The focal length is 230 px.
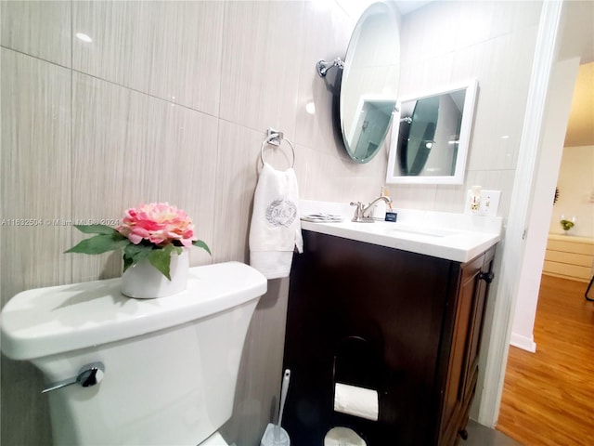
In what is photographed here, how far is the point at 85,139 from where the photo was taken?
1.52 ft

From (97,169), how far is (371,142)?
43.9 inches

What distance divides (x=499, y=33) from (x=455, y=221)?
0.87 metres

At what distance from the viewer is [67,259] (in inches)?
18.5

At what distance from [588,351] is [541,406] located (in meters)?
1.03

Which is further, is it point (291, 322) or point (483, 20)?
point (483, 20)

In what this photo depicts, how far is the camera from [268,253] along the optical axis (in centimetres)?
73

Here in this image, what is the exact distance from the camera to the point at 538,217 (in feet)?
5.33

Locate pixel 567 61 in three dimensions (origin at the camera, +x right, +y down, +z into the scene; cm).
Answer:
(182, -108, 152)

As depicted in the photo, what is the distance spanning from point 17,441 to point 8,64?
70cm

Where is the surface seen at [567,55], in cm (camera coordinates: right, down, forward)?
(176, -109, 147)

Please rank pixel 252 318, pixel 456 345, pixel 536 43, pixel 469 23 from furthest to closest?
pixel 469 23, pixel 536 43, pixel 252 318, pixel 456 345

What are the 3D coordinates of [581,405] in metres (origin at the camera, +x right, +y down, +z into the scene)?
(1.53, 0.98, 1.22)

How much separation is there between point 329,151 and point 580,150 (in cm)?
582

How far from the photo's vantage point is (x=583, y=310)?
8.21ft

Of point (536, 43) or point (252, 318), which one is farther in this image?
point (536, 43)

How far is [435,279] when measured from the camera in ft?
1.87

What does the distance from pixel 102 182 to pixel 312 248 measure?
0.61 m

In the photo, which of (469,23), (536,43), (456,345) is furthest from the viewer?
(469,23)

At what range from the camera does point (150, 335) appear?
1.35 feet

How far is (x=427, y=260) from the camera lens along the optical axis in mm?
583

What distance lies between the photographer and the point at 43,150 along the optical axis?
43cm

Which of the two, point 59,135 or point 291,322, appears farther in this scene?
point 291,322
